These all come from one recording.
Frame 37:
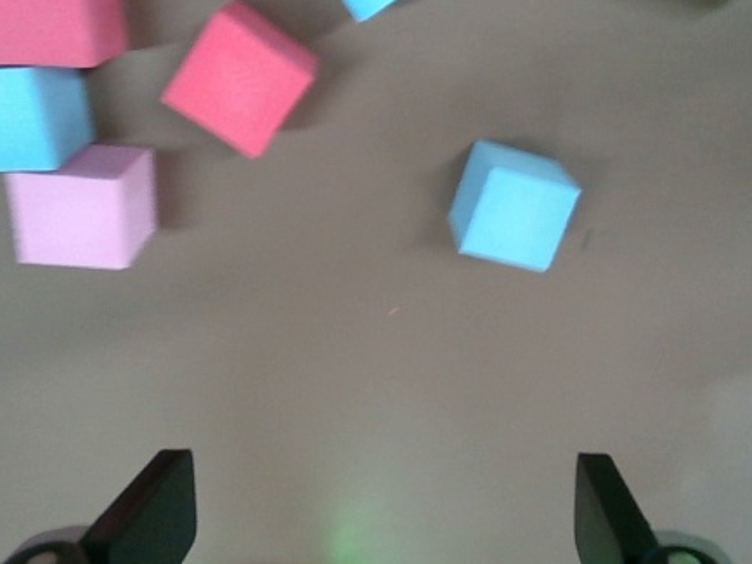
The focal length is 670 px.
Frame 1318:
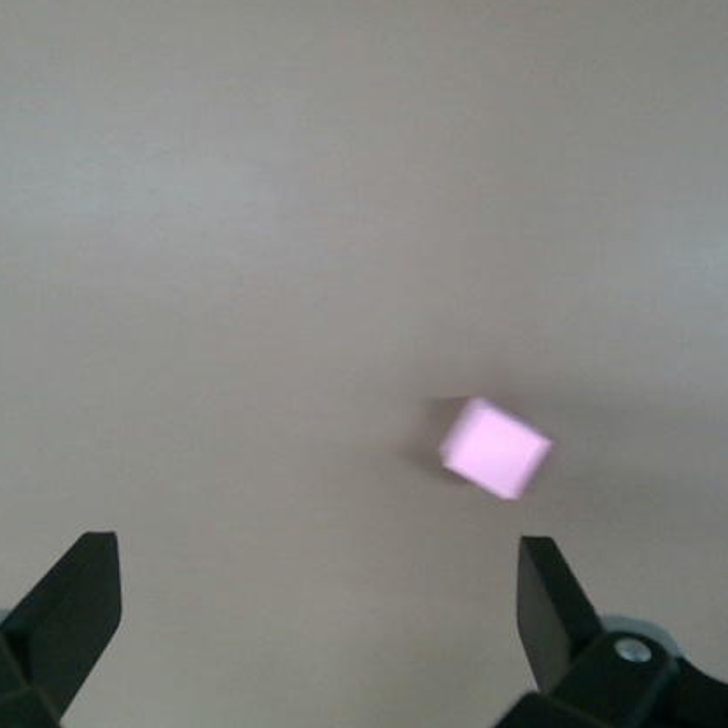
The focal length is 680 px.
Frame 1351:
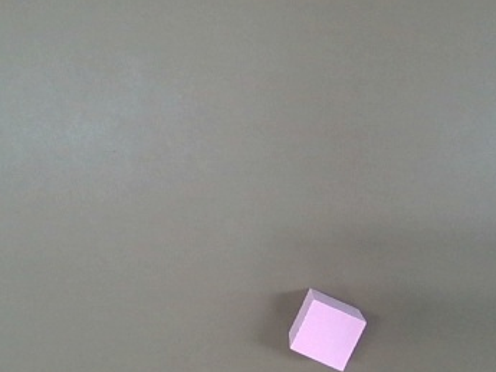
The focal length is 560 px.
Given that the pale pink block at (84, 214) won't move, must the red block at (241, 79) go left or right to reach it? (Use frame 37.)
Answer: left
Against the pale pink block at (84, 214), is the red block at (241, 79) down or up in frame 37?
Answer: up
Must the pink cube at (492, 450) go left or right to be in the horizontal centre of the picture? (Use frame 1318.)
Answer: left
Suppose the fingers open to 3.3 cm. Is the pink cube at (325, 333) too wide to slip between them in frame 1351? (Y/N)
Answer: Y
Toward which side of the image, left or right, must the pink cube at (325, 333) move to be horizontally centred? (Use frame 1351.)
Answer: left
